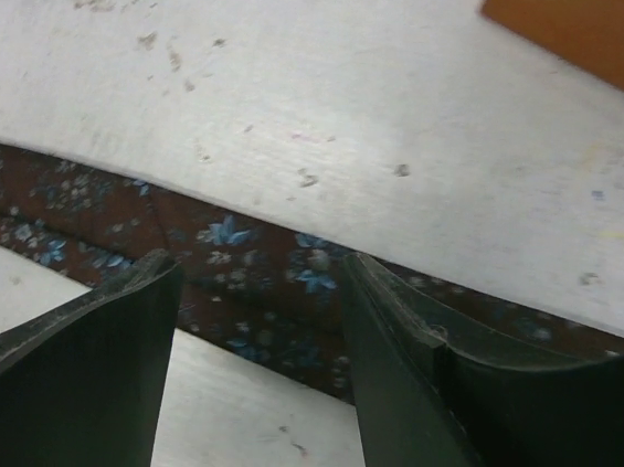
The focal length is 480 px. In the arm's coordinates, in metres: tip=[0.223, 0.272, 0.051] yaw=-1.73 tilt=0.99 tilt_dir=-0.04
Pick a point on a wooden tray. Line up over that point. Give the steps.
Wooden tray: pixel (623, 2)
Spot straight below the gripper: (279, 258)
Error right in the picture: about 0.109 m
Error up in the picture: about 0.075 m
Picture right, in the arm's axes = (cos(yaw), sin(yaw)) = (cos(-1.73), sin(-1.73)) = (-0.159, -0.987)
Picture up, in the arm's axes = (-sin(yaw), cos(yaw)) = (0.987, -0.159)
Move = error right * picture right + error up * picture up = 0.109 * (-0.159, -0.987) + 0.075 * (0.987, -0.159) = (0.057, -0.120) m
Goal = tip + move = (0.223, 0.272) + (0.057, -0.120) = (0.280, 0.152) m
Distance to move = sqrt(0.057^2 + (-0.120)^2) = 0.133 m
Already lined up (within 0.02 m)? 0.133 >= 0.02, so no
